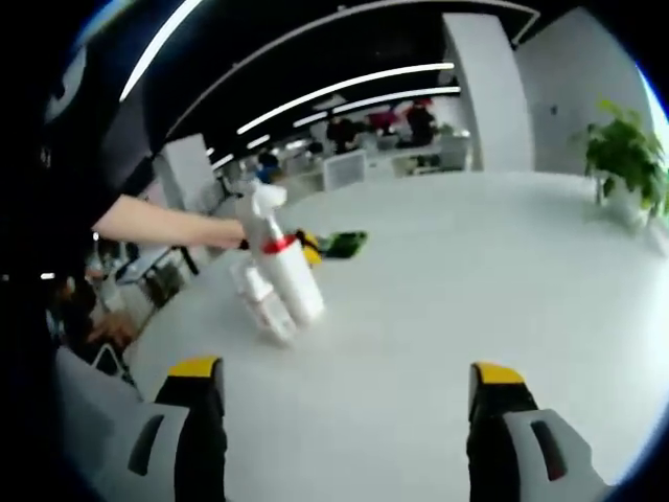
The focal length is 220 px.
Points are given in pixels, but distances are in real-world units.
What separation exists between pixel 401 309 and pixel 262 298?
0.174 m

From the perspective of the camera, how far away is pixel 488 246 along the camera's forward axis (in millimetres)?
343

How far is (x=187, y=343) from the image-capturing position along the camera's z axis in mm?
321

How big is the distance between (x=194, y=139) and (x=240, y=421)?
5333 mm

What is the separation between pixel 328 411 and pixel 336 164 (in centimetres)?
181.7

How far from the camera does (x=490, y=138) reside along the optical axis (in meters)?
1.879

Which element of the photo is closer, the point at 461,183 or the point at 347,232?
the point at 347,232

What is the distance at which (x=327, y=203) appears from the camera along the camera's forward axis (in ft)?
2.954

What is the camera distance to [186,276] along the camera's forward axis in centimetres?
173.2

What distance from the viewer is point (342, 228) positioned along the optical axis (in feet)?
1.955

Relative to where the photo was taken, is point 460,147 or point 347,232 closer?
point 347,232

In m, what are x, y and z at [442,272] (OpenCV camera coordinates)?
(0.146, 0.016, 0.322)

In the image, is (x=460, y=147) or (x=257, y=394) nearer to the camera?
(x=257, y=394)

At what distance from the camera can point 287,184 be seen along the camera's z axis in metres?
2.647

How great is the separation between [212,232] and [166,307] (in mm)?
354

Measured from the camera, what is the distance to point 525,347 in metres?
0.169

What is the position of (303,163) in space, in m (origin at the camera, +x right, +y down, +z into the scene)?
(-0.842, -1.867, 3.848)

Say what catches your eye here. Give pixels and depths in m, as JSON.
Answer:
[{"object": "white bottles", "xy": [280, 288], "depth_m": 0.266}]
